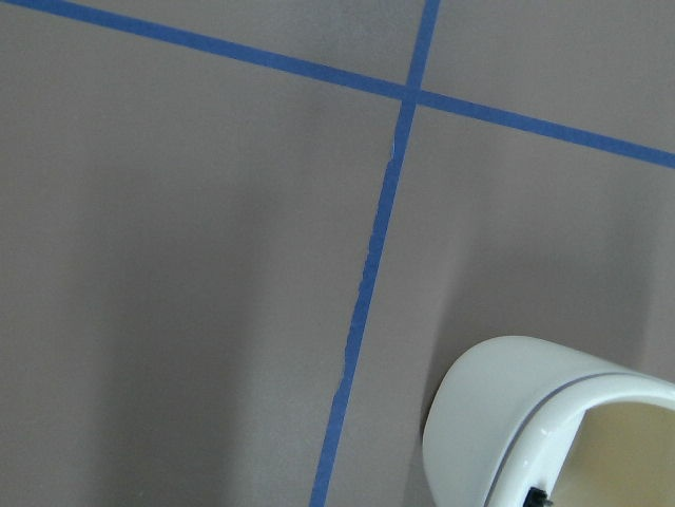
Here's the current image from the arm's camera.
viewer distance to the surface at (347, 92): 32.4 cm
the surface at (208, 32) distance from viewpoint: 31.8 cm
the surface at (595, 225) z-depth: 33.8 cm
